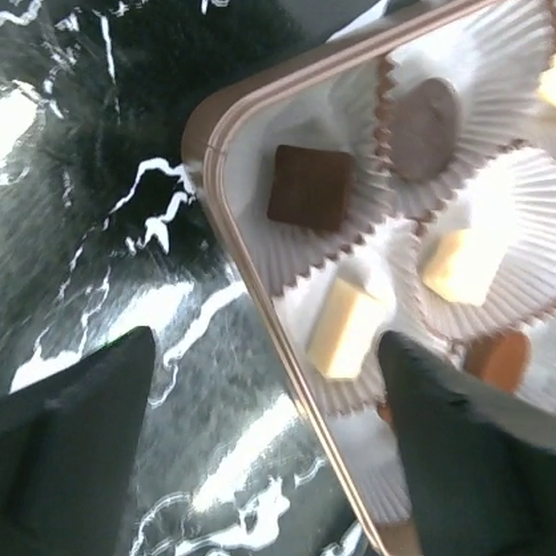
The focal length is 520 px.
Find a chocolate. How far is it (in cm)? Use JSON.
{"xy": [313, 180], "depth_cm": 18.6}
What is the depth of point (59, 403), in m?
0.089
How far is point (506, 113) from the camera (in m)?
0.185
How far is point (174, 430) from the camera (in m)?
0.216
